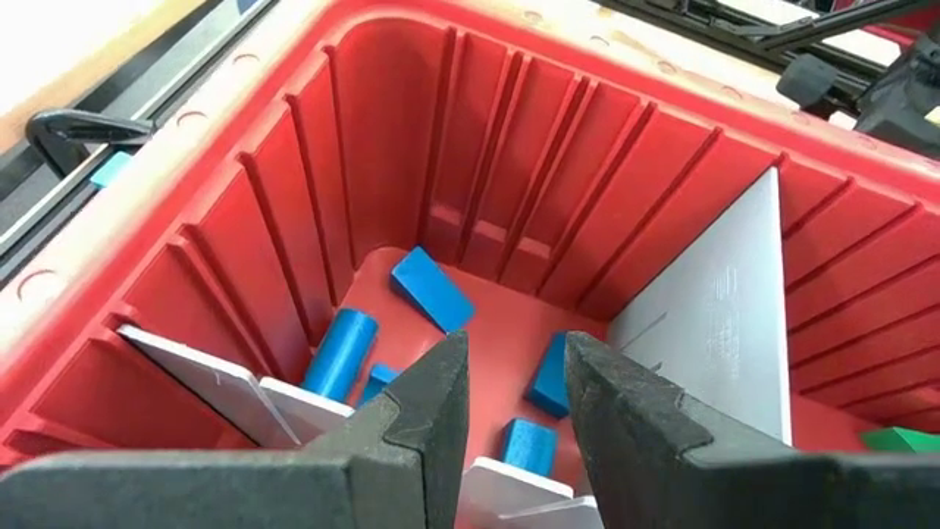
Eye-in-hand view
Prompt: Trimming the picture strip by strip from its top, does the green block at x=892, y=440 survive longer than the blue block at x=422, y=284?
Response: yes

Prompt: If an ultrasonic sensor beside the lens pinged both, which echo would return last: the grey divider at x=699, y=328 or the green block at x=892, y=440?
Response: the green block

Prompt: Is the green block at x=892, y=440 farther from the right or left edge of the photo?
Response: left

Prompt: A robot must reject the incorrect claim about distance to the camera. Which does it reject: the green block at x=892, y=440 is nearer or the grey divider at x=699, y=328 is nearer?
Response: the green block is nearer

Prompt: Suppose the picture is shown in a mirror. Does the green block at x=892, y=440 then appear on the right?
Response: no

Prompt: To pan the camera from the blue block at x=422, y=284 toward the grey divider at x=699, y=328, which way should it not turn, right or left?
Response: left

